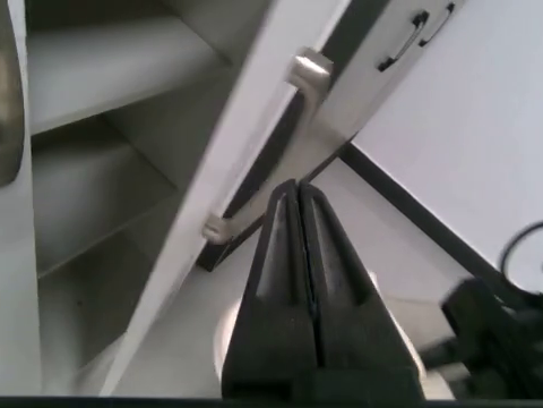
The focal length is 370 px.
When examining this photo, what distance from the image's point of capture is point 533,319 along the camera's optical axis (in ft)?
0.832

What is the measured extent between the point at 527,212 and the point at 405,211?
1.249 ft

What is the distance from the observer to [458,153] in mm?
1306

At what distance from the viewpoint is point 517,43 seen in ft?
3.394

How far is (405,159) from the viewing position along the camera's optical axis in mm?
1377

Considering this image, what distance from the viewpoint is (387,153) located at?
138.3 centimetres

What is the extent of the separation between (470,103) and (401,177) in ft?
1.101

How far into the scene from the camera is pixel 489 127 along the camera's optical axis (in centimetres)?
123.6

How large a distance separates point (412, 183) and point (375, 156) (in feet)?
0.551

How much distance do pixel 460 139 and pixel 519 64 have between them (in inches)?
11.46

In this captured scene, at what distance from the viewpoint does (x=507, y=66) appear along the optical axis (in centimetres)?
107.5

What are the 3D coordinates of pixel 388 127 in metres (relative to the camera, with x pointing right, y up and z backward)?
(0.412, 0.270, -1.321)

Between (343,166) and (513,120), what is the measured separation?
56.8cm

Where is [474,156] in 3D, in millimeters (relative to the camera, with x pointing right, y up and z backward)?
(700, 162, -1288)

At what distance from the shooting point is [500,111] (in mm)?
1194

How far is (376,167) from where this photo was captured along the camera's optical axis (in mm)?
1433

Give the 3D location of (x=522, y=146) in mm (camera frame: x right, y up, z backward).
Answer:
(817, 186, -1216)
